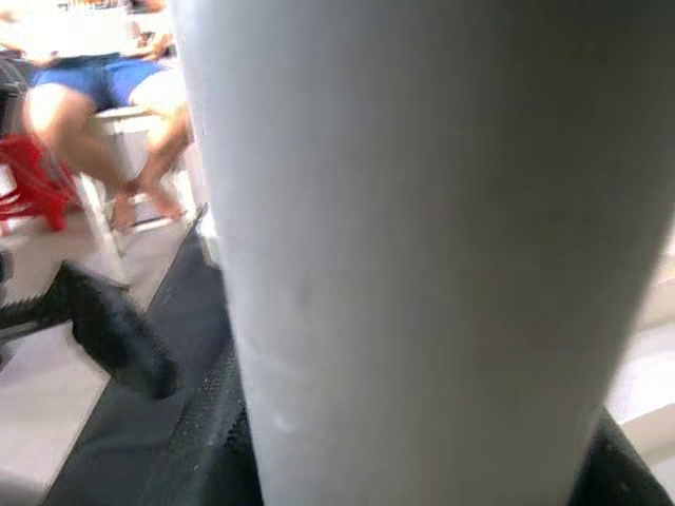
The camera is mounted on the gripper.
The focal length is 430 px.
the leg located at 422,242 → the spot at pixel 285,205 length: 1.7 centimetres
the spot at pixel 314,417 depth: 6.1 centimetres
